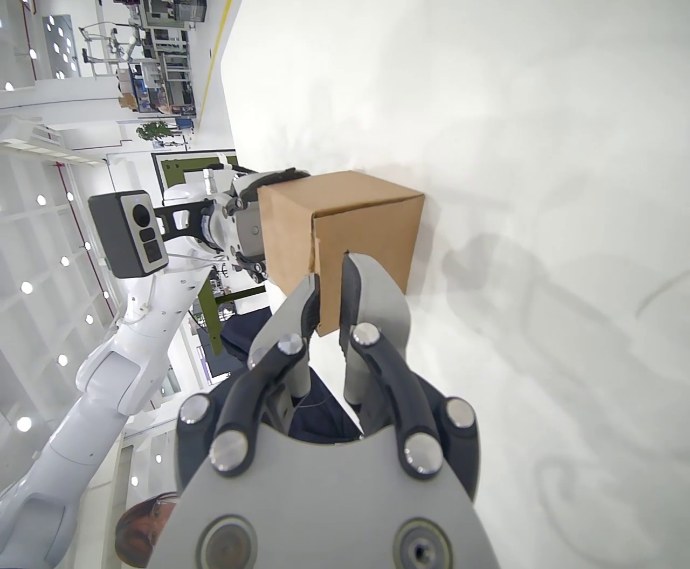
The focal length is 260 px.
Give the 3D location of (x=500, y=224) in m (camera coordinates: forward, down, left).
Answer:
(0.119, -0.020, -0.078)

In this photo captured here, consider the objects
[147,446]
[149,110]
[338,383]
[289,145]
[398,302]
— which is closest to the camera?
[398,302]

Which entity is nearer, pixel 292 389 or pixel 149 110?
pixel 292 389

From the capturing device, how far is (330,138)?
23.0 centimetres

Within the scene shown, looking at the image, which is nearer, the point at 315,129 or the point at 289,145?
the point at 315,129

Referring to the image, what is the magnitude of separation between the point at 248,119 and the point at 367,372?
0.463m

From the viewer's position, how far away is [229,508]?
4.4 cm

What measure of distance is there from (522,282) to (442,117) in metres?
0.093

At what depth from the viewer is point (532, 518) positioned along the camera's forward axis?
13.8 cm

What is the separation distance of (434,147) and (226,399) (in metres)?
0.152

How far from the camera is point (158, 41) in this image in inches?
136.00

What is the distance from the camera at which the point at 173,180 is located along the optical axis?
72.6cm

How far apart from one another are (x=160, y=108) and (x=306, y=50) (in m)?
5.456

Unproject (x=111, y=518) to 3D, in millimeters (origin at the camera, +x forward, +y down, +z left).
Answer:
(3275, 3837, 3456)

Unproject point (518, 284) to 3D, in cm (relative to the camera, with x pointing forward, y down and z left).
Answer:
(11.8, 0.8, -8.6)

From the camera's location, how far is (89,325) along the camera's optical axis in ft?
16.332

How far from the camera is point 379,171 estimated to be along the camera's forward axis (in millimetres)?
185

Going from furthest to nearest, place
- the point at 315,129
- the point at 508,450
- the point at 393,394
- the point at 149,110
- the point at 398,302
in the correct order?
1. the point at 149,110
2. the point at 315,129
3. the point at 508,450
4. the point at 398,302
5. the point at 393,394

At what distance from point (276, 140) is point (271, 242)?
0.705 feet

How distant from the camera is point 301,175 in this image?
194 mm

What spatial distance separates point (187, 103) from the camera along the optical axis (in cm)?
406.1

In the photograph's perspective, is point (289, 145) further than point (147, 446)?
No

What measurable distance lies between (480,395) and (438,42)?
20.1 centimetres
